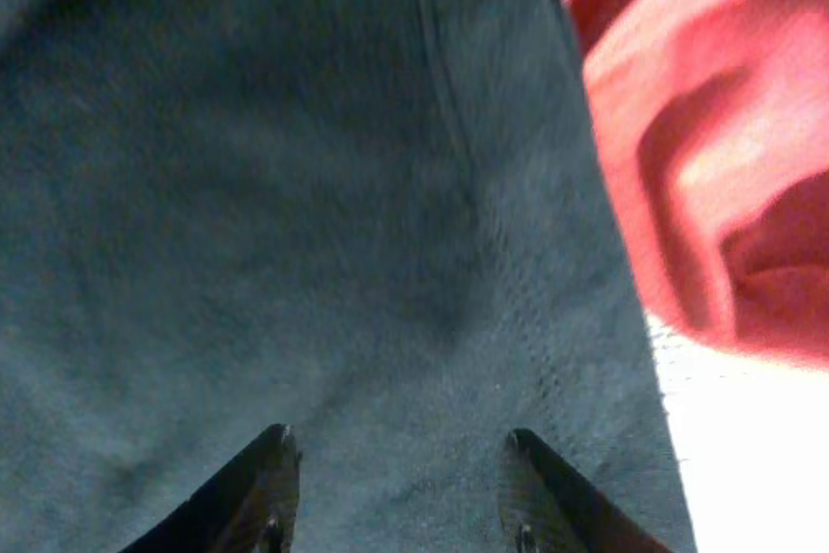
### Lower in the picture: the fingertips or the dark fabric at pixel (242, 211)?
the fingertips

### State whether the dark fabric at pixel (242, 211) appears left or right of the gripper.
left

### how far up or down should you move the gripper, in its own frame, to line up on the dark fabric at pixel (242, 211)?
26 mm up

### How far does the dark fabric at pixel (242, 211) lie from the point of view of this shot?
134 mm

